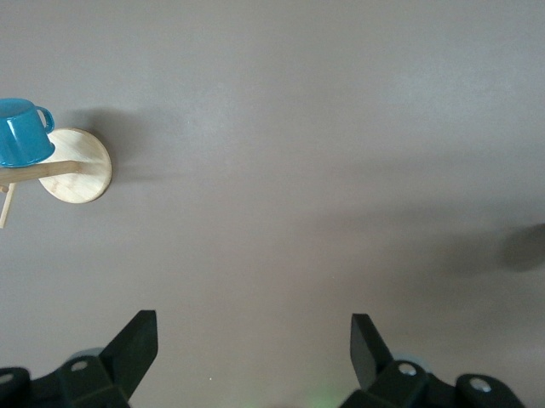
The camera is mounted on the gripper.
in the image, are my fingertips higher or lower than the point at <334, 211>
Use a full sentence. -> The fingertips are lower in the image.
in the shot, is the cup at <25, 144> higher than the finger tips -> Yes.
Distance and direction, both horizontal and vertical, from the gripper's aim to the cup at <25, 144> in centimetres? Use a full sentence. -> Lining up the fingers on the cup at <25, 144> means moving them 32.1cm to the left and 12.1cm up.
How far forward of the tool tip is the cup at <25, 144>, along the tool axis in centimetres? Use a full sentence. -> The axial distance from the jaws to the cup at <25, 144> is 28.1cm.
